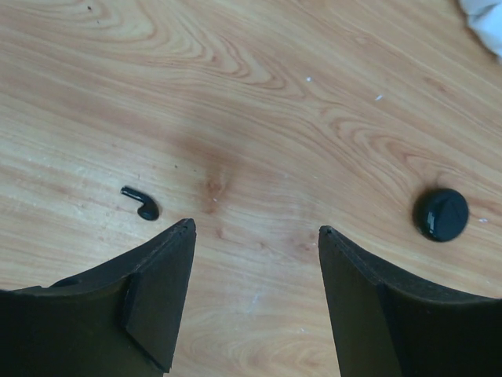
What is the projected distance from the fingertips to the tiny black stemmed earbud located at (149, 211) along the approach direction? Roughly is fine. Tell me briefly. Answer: 0.05 m.
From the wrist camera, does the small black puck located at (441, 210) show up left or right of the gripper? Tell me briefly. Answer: Right for the small black puck located at (441, 210).
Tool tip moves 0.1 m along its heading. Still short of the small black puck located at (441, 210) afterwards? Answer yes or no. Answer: No
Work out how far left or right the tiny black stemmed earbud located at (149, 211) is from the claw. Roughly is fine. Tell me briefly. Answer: Roughly 0.08 m to the left.
